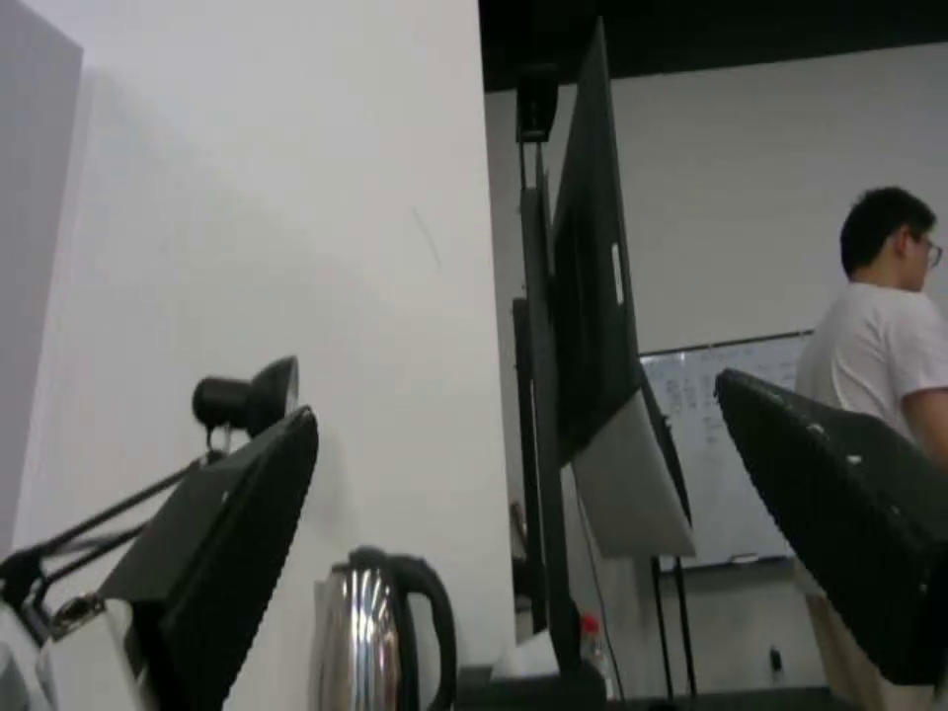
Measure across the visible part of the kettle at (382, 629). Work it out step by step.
Physical size: about 18.6 cm
Edges: (322, 629), (454, 629)
Apparent size = 454 - 322 = 132 px
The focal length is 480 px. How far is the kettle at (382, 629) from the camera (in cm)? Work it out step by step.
Distance = focal length * physical size / apparent size = 480 * 18.6 / 132 = 67.6 cm
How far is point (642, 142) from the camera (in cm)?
283.1
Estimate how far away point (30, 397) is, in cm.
84.5
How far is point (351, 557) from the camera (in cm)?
70.2
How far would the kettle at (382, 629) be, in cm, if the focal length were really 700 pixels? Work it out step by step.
Distance = focal length * physical size / apparent size = 700 * 18.6 / 132 = 98.6 cm
